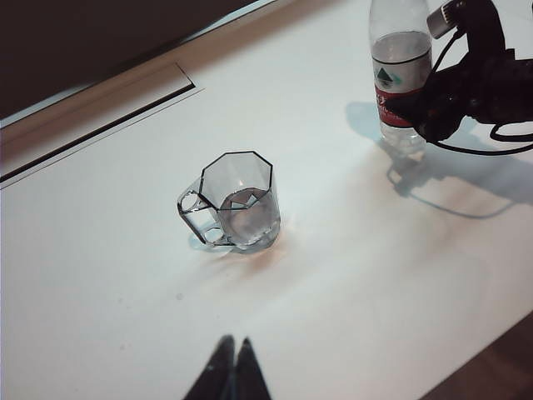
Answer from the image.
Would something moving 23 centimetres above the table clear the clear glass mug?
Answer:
yes
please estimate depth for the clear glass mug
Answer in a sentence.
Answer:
That's 46.6 centimetres.
